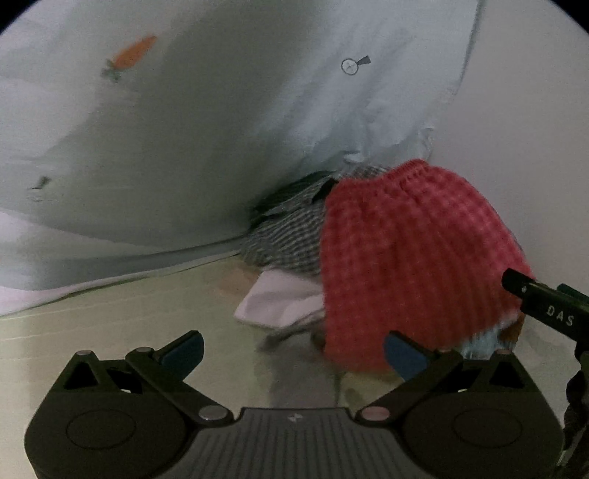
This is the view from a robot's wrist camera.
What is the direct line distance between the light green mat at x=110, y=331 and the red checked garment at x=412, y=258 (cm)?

43.3 centimeters

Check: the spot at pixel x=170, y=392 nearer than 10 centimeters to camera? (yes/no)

yes

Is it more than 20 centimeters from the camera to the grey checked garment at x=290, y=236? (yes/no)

yes

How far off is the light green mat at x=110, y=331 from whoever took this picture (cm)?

35.6 centimeters

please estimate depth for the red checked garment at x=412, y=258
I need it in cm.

23.3 centimeters

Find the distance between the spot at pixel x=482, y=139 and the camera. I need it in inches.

14.5 inches

